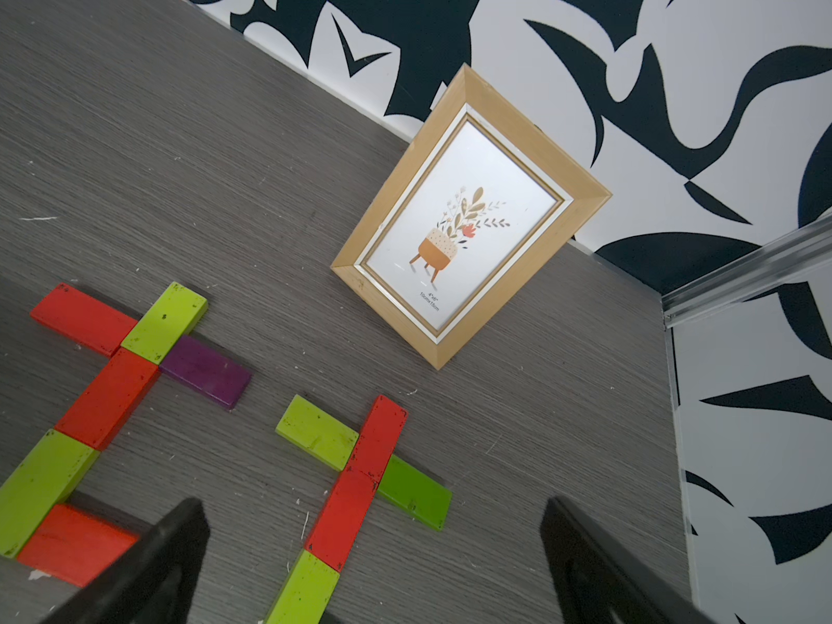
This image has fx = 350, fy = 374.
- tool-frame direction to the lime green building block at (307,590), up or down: down
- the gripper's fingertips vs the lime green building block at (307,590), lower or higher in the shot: higher
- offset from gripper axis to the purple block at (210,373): left: 130 mm; down: 66 mm
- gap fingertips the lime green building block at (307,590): 184 mm
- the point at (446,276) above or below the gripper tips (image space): above
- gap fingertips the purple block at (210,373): 211 mm
